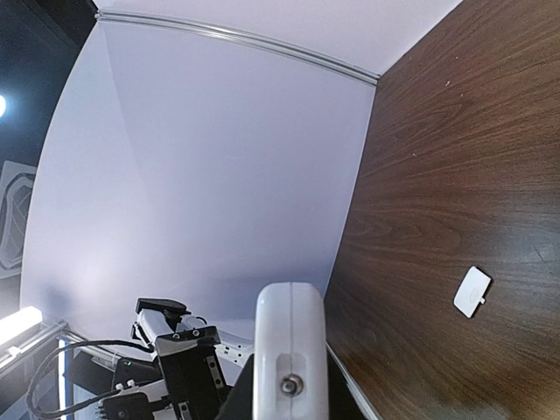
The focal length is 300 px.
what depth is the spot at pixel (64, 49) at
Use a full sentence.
The spot at pixel (64, 49) lies at roughly 193cm from the camera.

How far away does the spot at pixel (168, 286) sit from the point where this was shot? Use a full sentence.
From the viewpoint of this photo, the spot at pixel (168, 286) is 75cm away.

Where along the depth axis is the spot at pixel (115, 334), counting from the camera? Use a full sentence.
The spot at pixel (115, 334) is at a depth of 72cm.

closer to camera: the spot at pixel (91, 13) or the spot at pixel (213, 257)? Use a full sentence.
Looking at the spot at pixel (91, 13) and the spot at pixel (213, 257), the camera sits closer to the spot at pixel (213, 257).

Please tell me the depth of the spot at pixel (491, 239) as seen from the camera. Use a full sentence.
Along the camera's viewing axis, the spot at pixel (491, 239) is 27cm out.

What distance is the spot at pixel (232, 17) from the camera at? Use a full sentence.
The camera depth at the spot at pixel (232, 17) is 70cm.

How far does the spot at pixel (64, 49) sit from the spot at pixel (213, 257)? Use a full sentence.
The spot at pixel (64, 49) lies at a distance from the spot at pixel (213, 257) of about 269cm.

